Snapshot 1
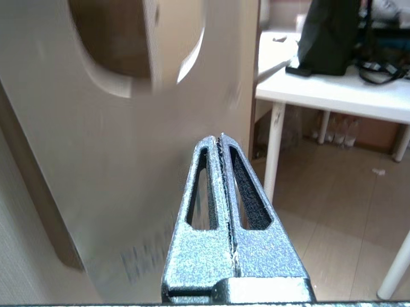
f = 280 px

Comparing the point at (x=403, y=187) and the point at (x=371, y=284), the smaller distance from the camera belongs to the point at (x=371, y=284).
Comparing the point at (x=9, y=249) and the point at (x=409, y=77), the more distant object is the point at (x=409, y=77).
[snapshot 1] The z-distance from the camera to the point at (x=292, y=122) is 174.1 cm.
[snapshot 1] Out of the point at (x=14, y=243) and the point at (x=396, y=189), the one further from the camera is the point at (x=396, y=189).
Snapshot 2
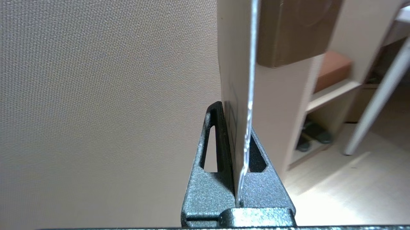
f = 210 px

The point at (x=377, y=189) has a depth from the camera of 95.8 cm.
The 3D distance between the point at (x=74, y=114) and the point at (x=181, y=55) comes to 9.7 cm.
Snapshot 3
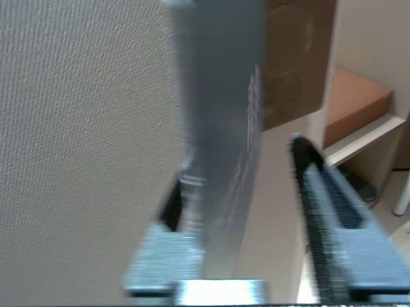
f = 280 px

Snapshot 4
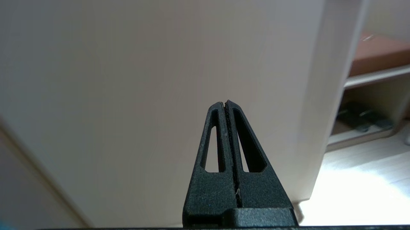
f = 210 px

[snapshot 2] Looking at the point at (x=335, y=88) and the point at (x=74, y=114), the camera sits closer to the point at (x=74, y=114).
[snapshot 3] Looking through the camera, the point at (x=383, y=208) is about 106.3 cm away.
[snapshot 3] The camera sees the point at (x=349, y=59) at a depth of 90.1 cm.
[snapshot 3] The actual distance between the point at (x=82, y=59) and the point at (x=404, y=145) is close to 131.6 cm.
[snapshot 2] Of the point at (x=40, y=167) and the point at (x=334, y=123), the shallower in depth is the point at (x=40, y=167).
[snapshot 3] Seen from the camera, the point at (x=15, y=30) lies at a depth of 11.4 cm.
